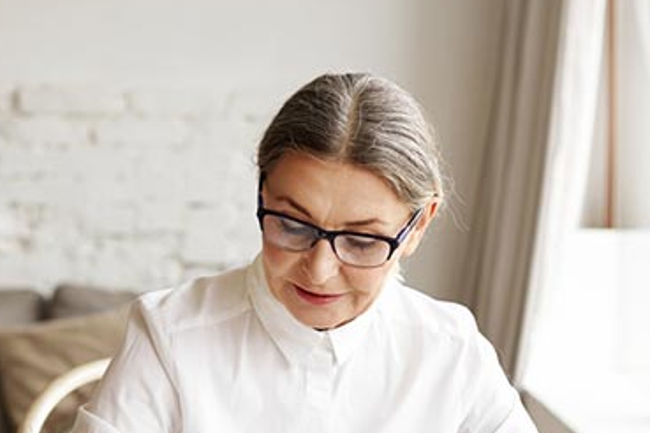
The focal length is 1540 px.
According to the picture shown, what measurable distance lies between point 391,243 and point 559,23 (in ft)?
6.50

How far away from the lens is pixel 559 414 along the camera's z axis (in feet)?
10.7

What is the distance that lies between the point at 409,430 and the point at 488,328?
6.78 feet

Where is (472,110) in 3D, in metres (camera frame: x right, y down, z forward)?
(0.41, -0.29, 4.26)

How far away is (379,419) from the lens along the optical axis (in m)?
1.73

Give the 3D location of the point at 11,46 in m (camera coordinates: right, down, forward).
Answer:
(-0.85, -0.46, 4.25)

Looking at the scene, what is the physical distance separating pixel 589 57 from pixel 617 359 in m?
0.95

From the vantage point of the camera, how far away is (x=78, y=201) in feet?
13.9

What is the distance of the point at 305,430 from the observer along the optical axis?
1.70 m

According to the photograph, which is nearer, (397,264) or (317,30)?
(397,264)

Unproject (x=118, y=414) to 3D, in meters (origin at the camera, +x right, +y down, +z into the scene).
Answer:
(-0.22, 0.21, 1.63)

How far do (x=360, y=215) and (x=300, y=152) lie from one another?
9cm

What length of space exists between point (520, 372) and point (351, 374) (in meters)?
1.83

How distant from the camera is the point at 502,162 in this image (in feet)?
12.8

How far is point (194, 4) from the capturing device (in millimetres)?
4257

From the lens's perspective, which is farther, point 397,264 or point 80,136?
point 80,136

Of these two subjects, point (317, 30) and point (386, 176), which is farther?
point (317, 30)

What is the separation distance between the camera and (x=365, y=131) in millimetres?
1557

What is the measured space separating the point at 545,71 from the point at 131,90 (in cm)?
121

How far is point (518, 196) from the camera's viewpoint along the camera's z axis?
12.1ft

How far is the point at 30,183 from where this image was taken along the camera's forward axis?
13.9 ft
